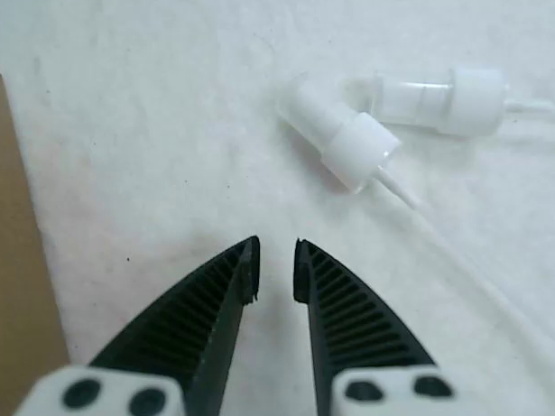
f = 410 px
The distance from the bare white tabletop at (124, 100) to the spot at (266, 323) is 10.8 cm.
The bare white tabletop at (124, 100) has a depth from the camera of 17.0 cm.
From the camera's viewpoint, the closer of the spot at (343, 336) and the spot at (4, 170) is the spot at (343, 336).
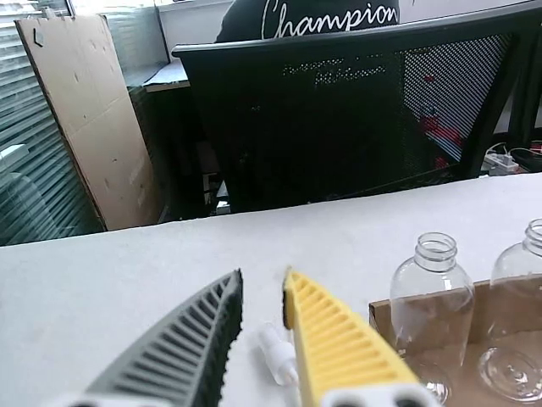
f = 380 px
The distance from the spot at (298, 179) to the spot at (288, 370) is 43.4 cm.
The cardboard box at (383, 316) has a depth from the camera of 24.3 cm.
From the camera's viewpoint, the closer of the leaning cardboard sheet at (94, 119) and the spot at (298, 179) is the spot at (298, 179).
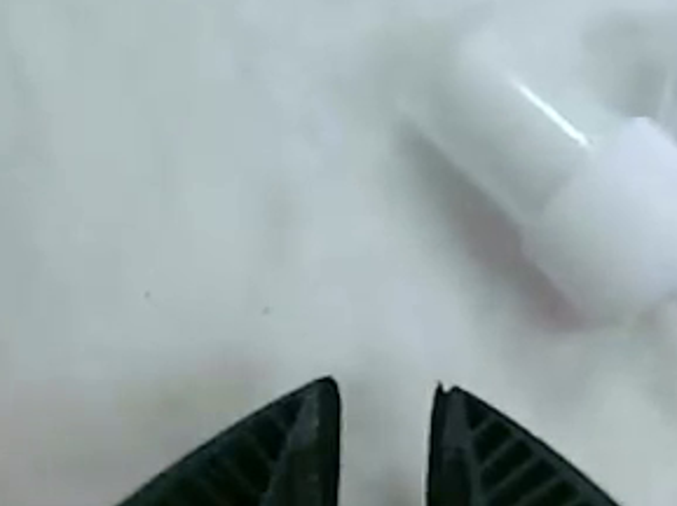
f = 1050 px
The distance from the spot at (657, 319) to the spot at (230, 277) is 6.0 cm.
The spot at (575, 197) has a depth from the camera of 12.5 cm.
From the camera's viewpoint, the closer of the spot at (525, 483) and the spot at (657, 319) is the spot at (525, 483).
